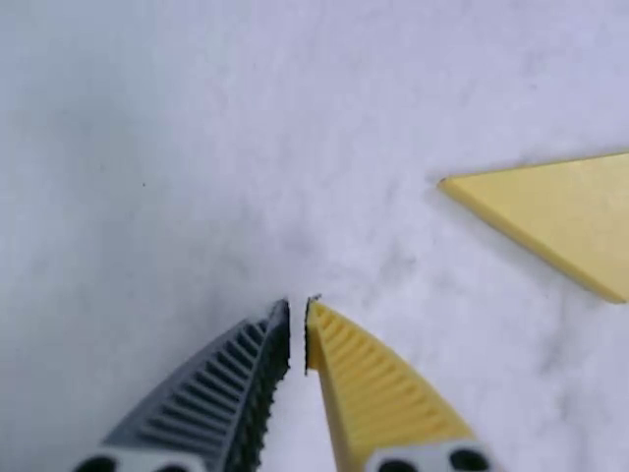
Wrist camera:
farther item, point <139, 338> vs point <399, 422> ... Point <139, 338>.
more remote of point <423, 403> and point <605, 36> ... Point <605, 36>.
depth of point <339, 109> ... 14.8 cm.
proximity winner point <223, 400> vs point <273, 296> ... Point <223, 400>.
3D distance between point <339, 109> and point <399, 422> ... 9.9 cm.
